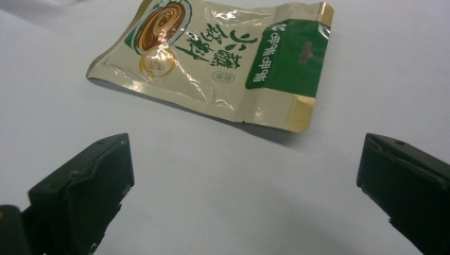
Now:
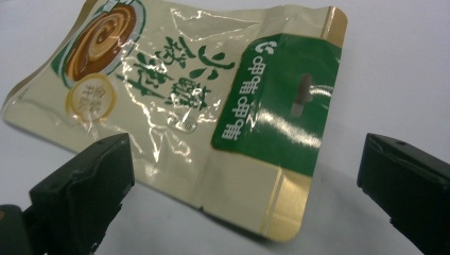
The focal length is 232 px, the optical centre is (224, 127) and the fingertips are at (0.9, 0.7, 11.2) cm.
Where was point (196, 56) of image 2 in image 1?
[229, 36]
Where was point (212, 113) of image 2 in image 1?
[244, 69]
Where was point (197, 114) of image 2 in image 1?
[234, 71]
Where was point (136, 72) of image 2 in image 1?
[188, 45]
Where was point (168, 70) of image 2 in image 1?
[210, 45]
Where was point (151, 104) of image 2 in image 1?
[200, 65]
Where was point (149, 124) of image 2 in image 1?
[200, 77]
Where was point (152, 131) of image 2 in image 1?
[202, 81]
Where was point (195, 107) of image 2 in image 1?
[232, 67]
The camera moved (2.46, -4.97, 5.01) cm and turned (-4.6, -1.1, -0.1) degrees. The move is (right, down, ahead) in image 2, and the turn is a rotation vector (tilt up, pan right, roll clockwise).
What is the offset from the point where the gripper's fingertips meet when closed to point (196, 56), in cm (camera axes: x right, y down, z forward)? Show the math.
Same point in image 1: (229, 36)
Lens distortion: small
Without the rotation = (229, 36) rotated by (4.6, 1.1, 0.1) degrees = (234, 14)
Disparity in y = 14 − 56 = -42 px
Pixels from centre = 14 − 127 = -113 px
Depth = (focal length × move down − pixels from centre × move ahead) ÷ disparity = (232 × (-4.97) − (-113) × 5.01) ÷ (-42) = (-1153.04 − (-566.13)) ÷ (-42) = -586.91 ÷ (-42) = 14.0 cm
Right of the camera = (x − centre x) × depth ÷ focal length = (196 − 224) × 14.0 ÷ 232 = -1.7 cm
Down from the camera = (y − centre y) × depth ÷ focal length = (56 − 127) × 14.0 ÷ 232 = -4.3 cm
Offset = (right, down, depth) − fingertips = (-1.7, -4.3, 14.0) − (0.9, 0.7, 11.2) = (-2.6, -5.0, 2.8) cm
Between the fingers? no
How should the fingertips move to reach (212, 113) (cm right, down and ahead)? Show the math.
Same point in image 1: (244, 69)
Lens distortion: small
Without the rotation = (244, 69) rotated by (4.6, 1.1, 0.1) degrees = (249, 49)
Disparity in y = 49 − 113 = -64 px
Pixels from centre = 49 − 127 = -78 px
Depth = (focal length × move down − pixels from centre × move ahead) ÷ disparity = (232 × (-4.97) − (-78) × 5.01) ÷ (-64) = (-1153.04 − (-390.78)) ÷ (-64) = -762.26 ÷ (-64) = 11.9 cm
Right of the camera = (x − centre x) × depth ÷ focal length = (212 − 224) × 11.9 ÷ 232 = -0.6 cm
Down from the camera = (y − centre y) × depth ÷ focal length = (113 − 127) × 11.9 ÷ 232 = -0.7 cm
Offset = (right, down, depth) − fingertips = (-0.6, -0.7, 11.9) − (0.9, 0.7, 11.2) = (-1.5, -1.4, 0.7) cm
Between the fingers? maybe
